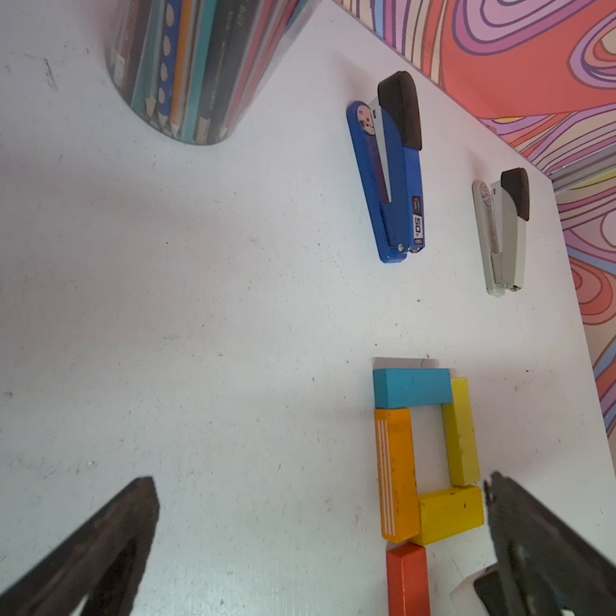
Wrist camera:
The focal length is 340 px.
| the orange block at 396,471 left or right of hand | Right. |
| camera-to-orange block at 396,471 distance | 25.9 centimeters. |
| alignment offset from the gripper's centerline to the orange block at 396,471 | 5.8 centimeters right, then 13.4 centimeters down. |
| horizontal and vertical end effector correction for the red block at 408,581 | 6.5 centimeters right, then 19.3 centimeters down. |
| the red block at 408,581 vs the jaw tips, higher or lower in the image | Lower. |
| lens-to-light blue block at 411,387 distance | 28.2 centimeters. |
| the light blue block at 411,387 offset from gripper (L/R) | 7.6 centimeters right. |
